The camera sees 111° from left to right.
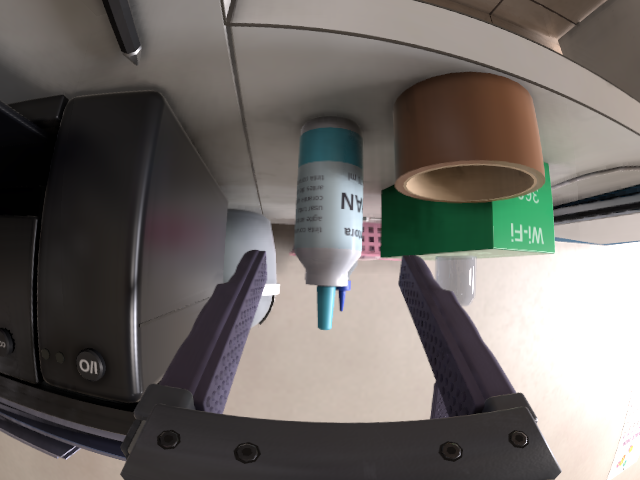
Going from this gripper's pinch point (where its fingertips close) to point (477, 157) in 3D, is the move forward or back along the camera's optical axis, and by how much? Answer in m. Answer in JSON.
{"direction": "back", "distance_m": 0.048}

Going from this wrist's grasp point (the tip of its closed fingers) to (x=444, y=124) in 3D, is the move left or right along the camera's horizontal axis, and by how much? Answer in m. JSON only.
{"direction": "right", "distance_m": 0.046}

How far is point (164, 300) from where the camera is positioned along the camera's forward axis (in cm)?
17.2

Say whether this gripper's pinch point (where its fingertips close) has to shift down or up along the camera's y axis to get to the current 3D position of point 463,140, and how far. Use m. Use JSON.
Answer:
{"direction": "up", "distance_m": 0.055}

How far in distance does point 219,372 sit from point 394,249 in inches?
9.66

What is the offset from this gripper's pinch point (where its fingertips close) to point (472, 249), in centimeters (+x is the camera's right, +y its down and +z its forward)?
(9.5, -0.8, 3.7)

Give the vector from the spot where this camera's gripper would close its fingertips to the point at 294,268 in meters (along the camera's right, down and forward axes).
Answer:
(-0.058, 0.043, 0.491)

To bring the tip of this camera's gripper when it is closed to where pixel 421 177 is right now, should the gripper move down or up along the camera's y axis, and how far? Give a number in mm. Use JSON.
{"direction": "up", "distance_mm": 51}

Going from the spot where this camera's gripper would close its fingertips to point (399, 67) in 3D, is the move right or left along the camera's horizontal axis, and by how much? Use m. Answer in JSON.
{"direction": "right", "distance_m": 0.028}

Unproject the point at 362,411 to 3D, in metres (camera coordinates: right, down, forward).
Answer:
(0.092, 0.373, 0.648)

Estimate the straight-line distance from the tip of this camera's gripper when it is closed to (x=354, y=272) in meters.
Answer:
0.513

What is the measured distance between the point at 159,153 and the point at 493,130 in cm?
15.7

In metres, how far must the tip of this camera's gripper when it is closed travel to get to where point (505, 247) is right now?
0.115

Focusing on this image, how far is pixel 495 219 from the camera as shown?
189 millimetres

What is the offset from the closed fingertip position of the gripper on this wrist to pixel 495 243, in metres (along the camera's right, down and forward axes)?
(0.103, -0.012, 0.020)

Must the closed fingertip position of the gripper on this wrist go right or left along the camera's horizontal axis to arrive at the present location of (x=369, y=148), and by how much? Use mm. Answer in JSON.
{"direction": "right", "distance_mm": 28}

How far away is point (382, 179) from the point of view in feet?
0.998

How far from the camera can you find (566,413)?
0.725 meters

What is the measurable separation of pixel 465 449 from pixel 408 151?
0.124 m

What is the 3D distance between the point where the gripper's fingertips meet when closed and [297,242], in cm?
2.7
